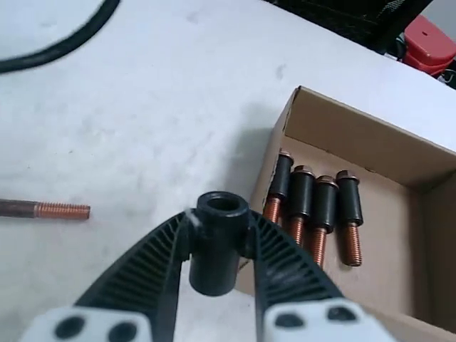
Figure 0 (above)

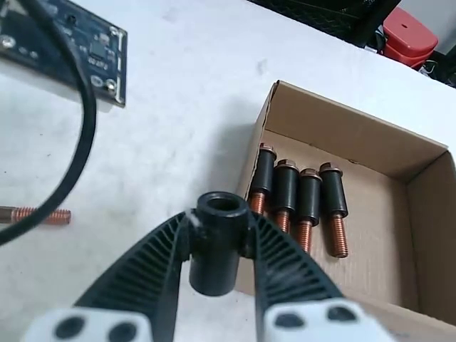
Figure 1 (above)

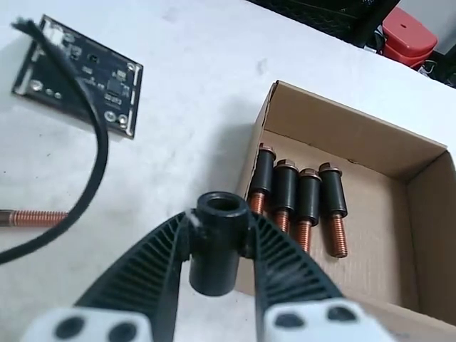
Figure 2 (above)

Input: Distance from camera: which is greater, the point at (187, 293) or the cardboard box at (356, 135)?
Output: the cardboard box at (356, 135)
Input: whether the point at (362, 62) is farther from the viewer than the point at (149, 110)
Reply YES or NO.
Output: YES
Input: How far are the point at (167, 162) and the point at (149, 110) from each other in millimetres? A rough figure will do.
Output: about 53 mm
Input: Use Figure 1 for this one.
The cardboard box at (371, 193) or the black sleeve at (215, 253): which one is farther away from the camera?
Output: the cardboard box
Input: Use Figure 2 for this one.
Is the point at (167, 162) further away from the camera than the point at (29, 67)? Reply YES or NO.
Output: YES
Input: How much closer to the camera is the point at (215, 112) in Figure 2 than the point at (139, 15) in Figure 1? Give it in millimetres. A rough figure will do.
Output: 50 mm
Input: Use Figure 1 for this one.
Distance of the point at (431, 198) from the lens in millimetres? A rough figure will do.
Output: about 254 mm
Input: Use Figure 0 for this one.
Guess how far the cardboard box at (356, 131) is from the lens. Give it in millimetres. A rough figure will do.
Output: about 257 mm
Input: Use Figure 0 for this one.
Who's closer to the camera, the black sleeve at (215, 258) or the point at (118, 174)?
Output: the black sleeve at (215, 258)
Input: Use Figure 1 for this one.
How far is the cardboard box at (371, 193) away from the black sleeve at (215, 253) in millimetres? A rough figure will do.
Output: about 192 mm
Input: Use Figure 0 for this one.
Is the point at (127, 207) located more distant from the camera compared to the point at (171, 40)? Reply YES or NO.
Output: NO
